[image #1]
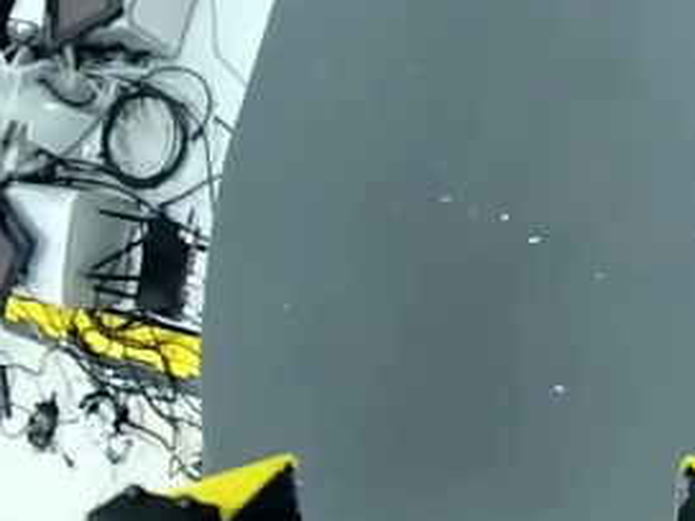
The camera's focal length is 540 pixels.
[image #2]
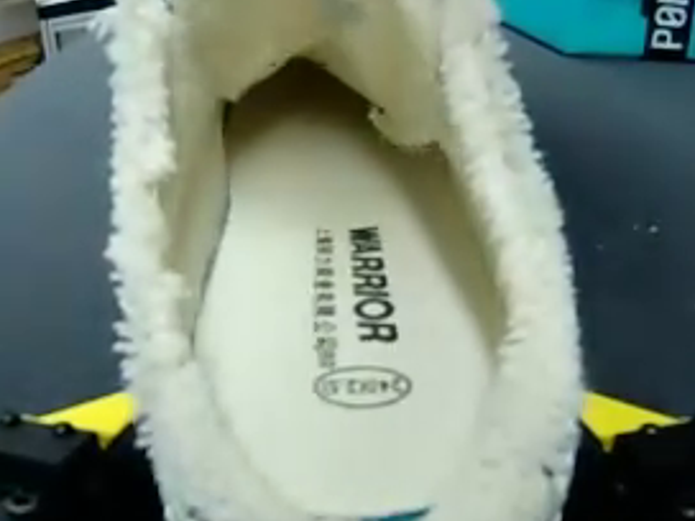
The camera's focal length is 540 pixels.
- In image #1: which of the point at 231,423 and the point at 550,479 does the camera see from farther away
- The point at 231,423
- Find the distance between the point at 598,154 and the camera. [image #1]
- 310 mm
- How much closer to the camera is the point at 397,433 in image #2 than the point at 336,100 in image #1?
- 272 mm
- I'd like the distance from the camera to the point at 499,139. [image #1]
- 326 mm
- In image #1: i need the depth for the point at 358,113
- 349 mm
